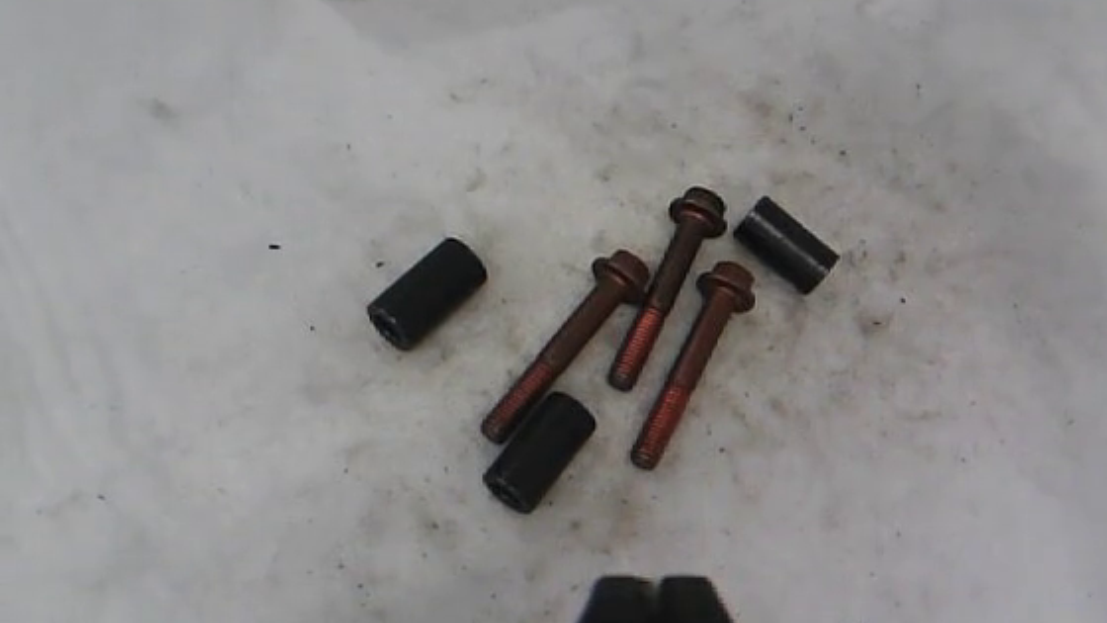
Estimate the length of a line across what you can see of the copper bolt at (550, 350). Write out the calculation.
Actual size: about 7.1 cm
Endpoints: (484, 419), (638, 260)
Size in pixels = sqrt((638 - 484)^2 + (419 - 260)^2) = 221 px
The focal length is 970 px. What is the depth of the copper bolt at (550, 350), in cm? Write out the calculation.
Distance from the camera = focal length * actual size / size in pixels = 970 * 7.1 / 221 = 31.2 cm
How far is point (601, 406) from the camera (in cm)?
30.7
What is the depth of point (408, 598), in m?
0.273
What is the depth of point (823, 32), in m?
0.381
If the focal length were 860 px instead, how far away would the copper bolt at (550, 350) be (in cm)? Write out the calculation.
Distance from the camera = focal length * actual size / size in pixels = 860 * 7.1 / 221 = 27.6 cm
